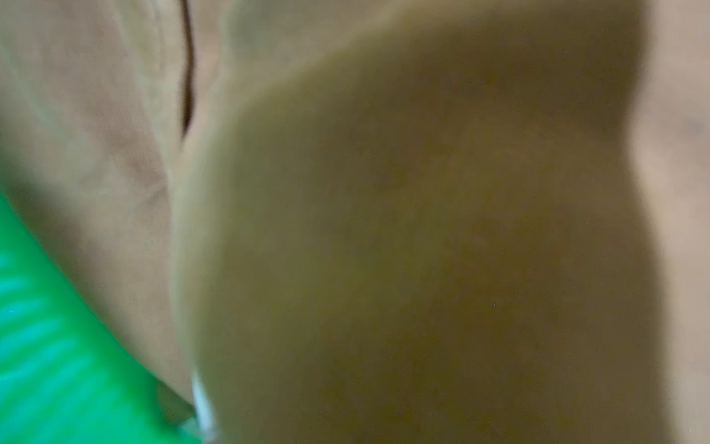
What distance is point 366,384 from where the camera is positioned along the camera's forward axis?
92 mm

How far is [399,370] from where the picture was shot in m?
0.094

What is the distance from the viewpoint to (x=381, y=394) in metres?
0.077

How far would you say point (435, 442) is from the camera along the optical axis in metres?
0.071
